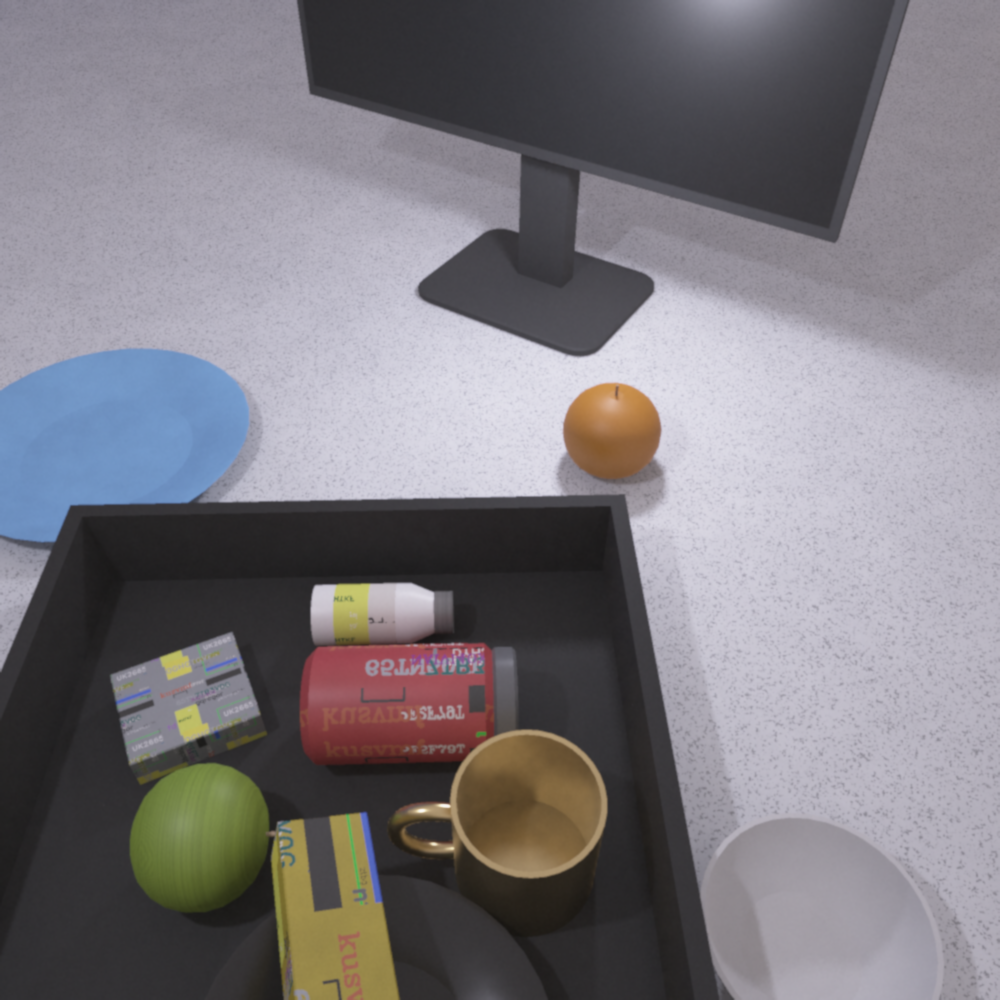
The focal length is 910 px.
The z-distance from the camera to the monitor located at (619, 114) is 80.8 cm.
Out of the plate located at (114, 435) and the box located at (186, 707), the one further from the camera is the plate.
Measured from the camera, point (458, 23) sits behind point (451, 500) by 18.3 cm.
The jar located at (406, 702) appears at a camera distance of 54.2 cm.
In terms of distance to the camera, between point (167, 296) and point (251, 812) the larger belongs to point (167, 296).
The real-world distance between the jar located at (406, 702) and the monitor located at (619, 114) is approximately 55.9 cm.
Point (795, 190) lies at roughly 76.3 cm from the camera.
